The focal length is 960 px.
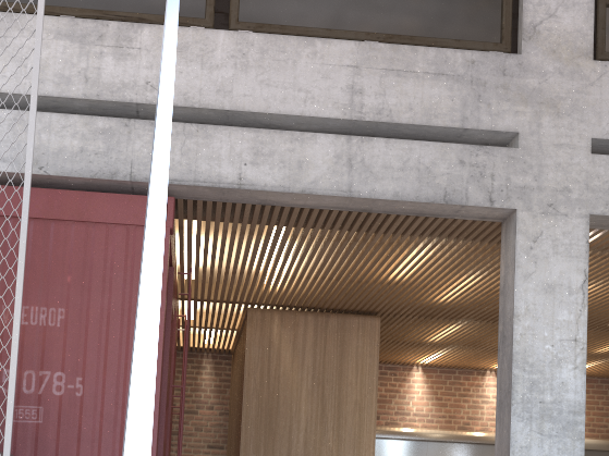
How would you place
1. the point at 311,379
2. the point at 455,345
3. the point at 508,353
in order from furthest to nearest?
the point at 455,345 > the point at 311,379 > the point at 508,353

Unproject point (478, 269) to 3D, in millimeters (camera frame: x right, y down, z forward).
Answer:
(1550, 378, 8691)

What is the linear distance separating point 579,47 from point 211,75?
2.65 m

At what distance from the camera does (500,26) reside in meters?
7.45

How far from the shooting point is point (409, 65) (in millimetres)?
7169

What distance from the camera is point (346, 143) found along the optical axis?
274 inches

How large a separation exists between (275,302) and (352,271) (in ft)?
5.63

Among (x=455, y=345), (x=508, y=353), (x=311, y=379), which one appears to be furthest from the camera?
(x=455, y=345)

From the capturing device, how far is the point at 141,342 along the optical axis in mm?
2613

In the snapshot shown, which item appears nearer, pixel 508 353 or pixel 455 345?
pixel 508 353

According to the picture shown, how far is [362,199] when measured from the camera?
6.91m

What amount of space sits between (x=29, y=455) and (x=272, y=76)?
314 cm

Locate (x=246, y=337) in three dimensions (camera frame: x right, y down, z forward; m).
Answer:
(-0.63, 1.19, 10.43)

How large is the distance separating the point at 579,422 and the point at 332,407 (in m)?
4.09

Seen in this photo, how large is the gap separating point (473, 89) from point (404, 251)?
5.56ft

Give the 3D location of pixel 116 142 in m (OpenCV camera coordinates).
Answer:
(-1.30, -0.58, 6.76)

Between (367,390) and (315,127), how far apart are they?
13.6 ft

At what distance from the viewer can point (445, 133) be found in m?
7.20

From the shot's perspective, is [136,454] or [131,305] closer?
[136,454]

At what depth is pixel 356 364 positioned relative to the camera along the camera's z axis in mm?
10496

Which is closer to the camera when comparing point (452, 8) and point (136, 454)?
point (136, 454)

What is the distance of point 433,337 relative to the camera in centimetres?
1218

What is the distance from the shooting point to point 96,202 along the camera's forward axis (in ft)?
22.1
